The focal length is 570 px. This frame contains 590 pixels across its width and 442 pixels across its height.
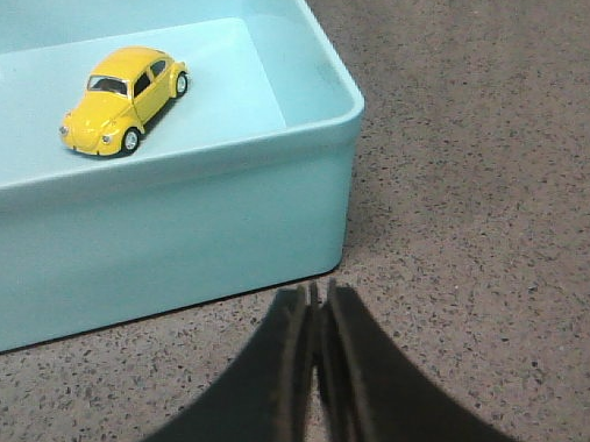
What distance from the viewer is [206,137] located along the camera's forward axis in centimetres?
38.4

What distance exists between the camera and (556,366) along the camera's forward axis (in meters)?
0.255

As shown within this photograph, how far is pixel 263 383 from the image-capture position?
0.271 feet

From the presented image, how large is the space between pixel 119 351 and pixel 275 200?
107 mm

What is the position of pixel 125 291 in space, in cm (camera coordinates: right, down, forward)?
(-7.8, 3.2, 26.7)

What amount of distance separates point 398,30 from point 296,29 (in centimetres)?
20.0

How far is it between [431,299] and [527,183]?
10.8 cm

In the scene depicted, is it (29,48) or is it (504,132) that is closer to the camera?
(504,132)

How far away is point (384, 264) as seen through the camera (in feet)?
0.991

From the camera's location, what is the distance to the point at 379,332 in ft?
0.323

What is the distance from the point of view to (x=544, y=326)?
0.270 meters

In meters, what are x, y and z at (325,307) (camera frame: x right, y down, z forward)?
(0.006, 0.018, 0.121)

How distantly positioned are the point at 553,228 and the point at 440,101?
0.133m

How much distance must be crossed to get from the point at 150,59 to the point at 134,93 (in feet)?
0.100

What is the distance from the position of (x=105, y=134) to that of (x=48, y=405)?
167 millimetres

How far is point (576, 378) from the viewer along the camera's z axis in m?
0.251

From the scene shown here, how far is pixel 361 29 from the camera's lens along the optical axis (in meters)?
0.485

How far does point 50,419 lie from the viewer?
0.840ft

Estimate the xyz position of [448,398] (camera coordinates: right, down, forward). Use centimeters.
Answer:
(2.1, 2.4, 7.7)

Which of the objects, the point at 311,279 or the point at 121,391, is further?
the point at 311,279

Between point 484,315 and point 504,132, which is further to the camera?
point 504,132

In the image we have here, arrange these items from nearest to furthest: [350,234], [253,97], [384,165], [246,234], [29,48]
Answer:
1. [246,234]
2. [350,234]
3. [384,165]
4. [253,97]
5. [29,48]

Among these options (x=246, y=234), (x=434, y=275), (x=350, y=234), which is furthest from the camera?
(x=350, y=234)
